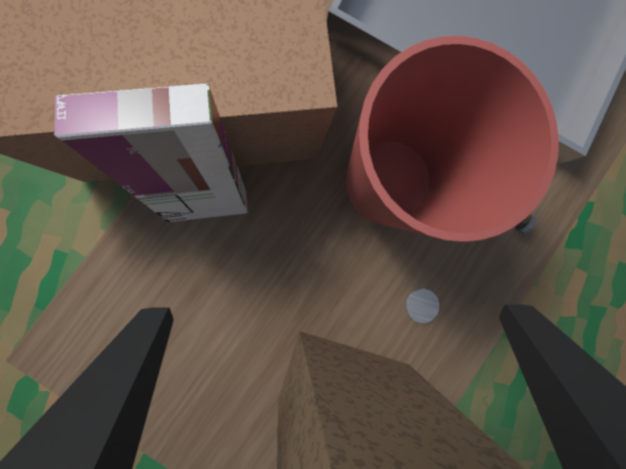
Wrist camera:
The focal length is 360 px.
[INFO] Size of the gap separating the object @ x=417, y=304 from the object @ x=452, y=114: 3.9 centimetres
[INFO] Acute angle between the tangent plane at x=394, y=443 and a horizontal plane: 90°
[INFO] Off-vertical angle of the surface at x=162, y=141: 11°
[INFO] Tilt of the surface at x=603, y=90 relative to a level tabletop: 89°
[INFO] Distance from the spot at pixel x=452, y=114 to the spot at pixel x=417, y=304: 10.5 centimetres
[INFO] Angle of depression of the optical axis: 84°
